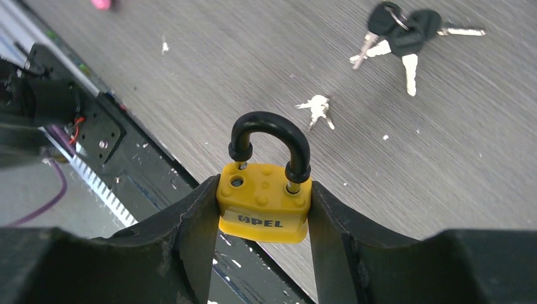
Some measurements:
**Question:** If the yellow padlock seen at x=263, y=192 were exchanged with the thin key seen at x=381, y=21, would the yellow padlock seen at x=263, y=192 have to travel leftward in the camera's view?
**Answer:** no

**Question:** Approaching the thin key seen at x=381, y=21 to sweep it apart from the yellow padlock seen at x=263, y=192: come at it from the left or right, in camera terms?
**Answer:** left

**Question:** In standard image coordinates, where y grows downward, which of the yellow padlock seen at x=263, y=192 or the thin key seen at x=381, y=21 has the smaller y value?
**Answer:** the thin key

